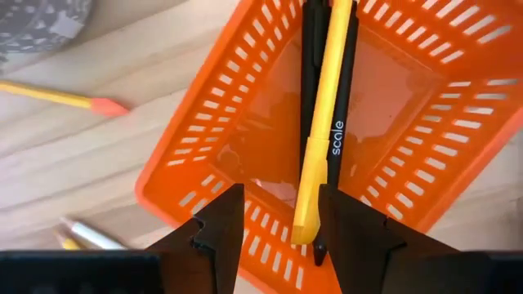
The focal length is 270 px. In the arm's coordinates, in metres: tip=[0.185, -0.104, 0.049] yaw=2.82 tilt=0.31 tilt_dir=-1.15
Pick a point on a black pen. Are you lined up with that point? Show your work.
Black pen: pixel (341, 122)
Where the gripper would land: (295, 166)
Gap right in the picture: about 0.025 m
Gap up in the picture: about 0.027 m
Picture right, in the arm's axes = (cos(yaw), sin(yaw)) = (cos(2.82), sin(2.82)) = (-0.949, 0.316)
Picture up, in the arm's axes = (-sin(yaw), cos(yaw)) = (-0.316, -0.949)
Move = gap right * picture right + gap up * picture up = 0.025 * (-0.949, 0.316) + 0.027 * (-0.316, -0.949) = (-0.032, -0.018) m
New position = tip + move = (0.185, -0.104) + (-0.032, -0.018) = (0.153, -0.122) m
Length of the move = sqrt((-0.032)^2 + (-0.018)^2) = 0.037 m
Lined up (within 0.02 m)? 0.037 >= 0.02, so no
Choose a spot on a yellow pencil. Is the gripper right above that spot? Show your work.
Yellow pencil: pixel (321, 130)
Where the gripper would land: (295, 166)
Gap right in the picture: about 0.014 m
Gap up in the picture: about 0.024 m
Picture right, in the arm's axes = (cos(yaw), sin(yaw)) = (cos(2.82), sin(2.82)) = (-0.949, 0.316)
Picture up, in the arm's axes = (-sin(yaw), cos(yaw)) = (-0.316, -0.949)
Move = gap right * picture right + gap up * picture up = 0.014 * (-0.949, 0.316) + 0.024 * (-0.316, -0.949) = (-0.021, -0.018) m
New position = tip + move = (0.185, -0.104) + (-0.021, -0.018) = (0.164, -0.122) m
Length of the move = sqrt((-0.021)^2 + (-0.018)^2) = 0.028 m
Lined up (within 0.02 m)? 0.028 >= 0.02, so no
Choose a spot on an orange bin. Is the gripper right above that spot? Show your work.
Orange bin: pixel (244, 106)
Where the gripper would land: (295, 166)
Gap right in the picture: about -0.031 m
Gap up in the picture: about 0.036 m
Picture right, in the arm's axes = (cos(yaw), sin(yaw)) = (cos(2.82), sin(2.82)) = (-0.949, 0.316)
Picture up, in the arm's axes = (-sin(yaw), cos(yaw)) = (-0.316, -0.949)
Move = gap right * picture right + gap up * picture up = -0.031 * (-0.949, 0.316) + 0.036 * (-0.316, -0.949) = (0.018, -0.044) m
New position = tip + move = (0.185, -0.104) + (0.018, -0.044) = (0.203, -0.148) m
Length of the move = sqrt(0.018^2 + (-0.044)^2) = 0.048 m
Lined up (within 0.02 m)? 0.048 >= 0.02, so no
